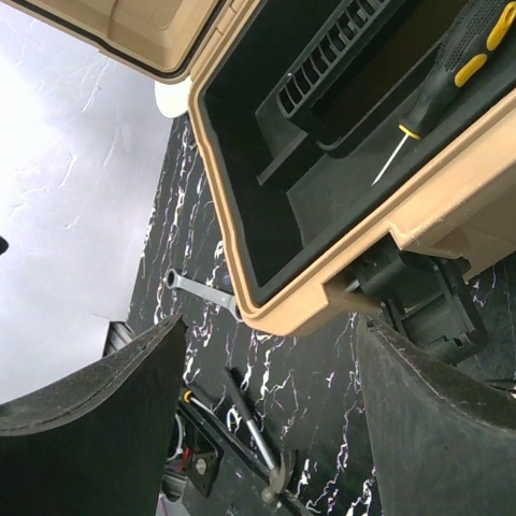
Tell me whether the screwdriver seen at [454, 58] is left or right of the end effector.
right
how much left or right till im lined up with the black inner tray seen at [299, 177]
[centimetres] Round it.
2 cm to the right
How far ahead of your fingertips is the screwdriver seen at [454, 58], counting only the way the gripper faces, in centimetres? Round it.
15 cm
